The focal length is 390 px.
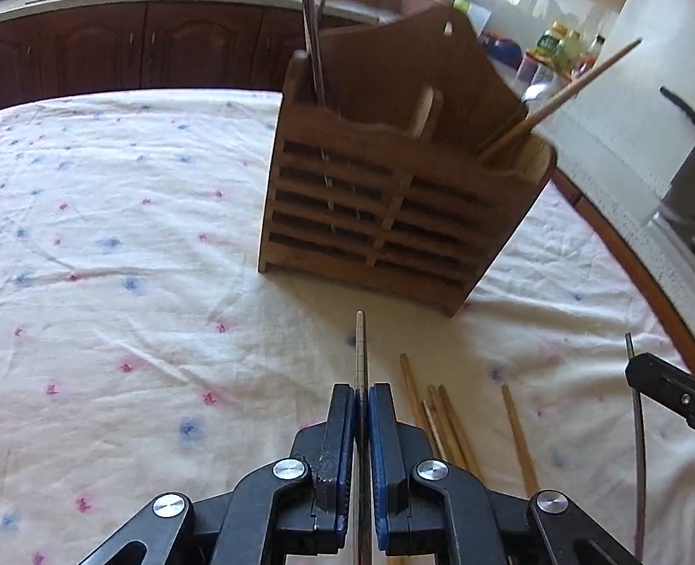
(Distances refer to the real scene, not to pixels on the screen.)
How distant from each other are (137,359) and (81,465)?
0.066 m

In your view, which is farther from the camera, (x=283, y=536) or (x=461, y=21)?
(x=461, y=21)

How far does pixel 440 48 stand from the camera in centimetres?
20.0

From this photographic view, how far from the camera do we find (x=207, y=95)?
1.320ft

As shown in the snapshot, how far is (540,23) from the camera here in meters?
1.044

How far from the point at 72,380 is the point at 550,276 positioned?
0.394m

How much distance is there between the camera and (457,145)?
0.751ft

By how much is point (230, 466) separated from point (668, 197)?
0.886 meters

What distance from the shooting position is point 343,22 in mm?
1027

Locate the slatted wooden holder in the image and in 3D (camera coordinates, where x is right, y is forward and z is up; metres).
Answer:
[401,211], at (0.030, 0.212, 0.040)

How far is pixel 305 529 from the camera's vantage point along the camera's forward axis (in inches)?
2.50

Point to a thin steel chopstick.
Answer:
[360, 350]

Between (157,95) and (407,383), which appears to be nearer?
(407,383)

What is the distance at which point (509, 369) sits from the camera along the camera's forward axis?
251 millimetres

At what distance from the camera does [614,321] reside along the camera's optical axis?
0.329 metres

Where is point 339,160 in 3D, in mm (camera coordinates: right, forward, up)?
(-4, 194, 63)

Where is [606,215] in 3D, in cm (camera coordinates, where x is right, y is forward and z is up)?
(36.5, 45.8, 9.8)

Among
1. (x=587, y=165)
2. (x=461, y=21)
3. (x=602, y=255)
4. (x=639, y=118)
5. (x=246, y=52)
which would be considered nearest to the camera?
(x=461, y=21)

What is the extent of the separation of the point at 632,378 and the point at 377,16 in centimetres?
128.7
